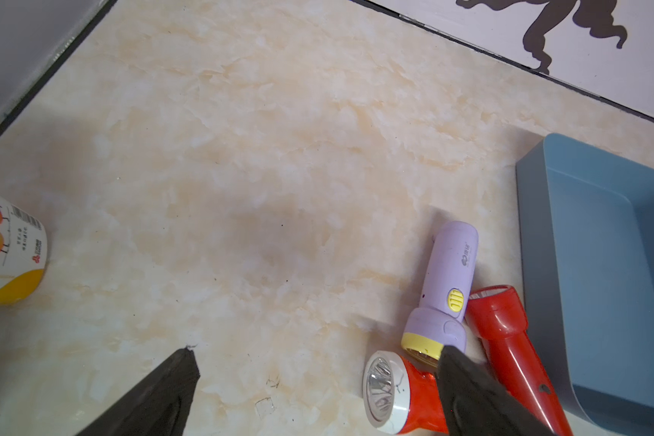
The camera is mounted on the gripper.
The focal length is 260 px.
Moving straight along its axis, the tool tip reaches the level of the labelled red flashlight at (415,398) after 3.8 cm.
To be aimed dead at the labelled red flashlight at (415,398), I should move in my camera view down.
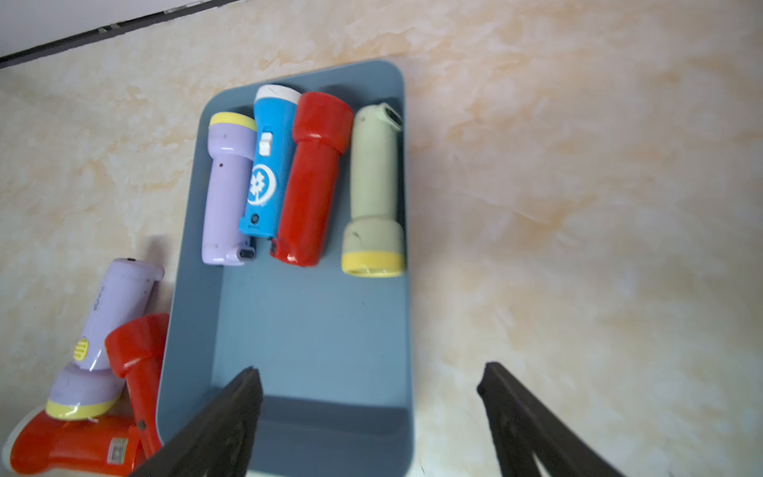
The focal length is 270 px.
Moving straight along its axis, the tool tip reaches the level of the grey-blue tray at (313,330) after 9.7 cm.
